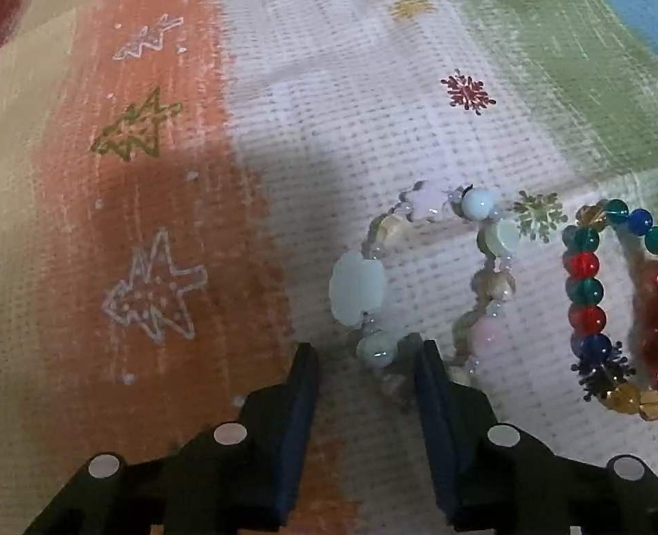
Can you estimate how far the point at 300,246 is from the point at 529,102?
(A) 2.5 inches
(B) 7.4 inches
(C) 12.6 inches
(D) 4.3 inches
D
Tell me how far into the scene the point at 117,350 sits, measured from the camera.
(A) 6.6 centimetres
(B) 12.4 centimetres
B
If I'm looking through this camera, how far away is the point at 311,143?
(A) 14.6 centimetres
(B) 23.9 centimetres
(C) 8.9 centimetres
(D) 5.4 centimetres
A
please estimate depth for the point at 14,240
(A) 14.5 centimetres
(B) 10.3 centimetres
A
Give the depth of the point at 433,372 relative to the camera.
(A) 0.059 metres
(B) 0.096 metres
B
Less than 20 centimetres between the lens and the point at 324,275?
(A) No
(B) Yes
B
